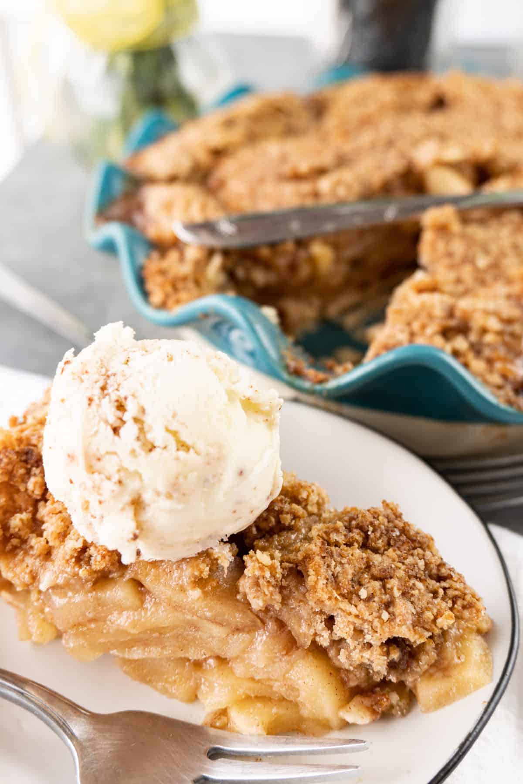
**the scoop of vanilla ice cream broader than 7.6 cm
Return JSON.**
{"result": false}

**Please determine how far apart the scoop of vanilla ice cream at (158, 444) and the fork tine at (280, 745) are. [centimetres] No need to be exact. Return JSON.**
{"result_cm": 7}

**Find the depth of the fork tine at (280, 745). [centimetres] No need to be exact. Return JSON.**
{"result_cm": 29}

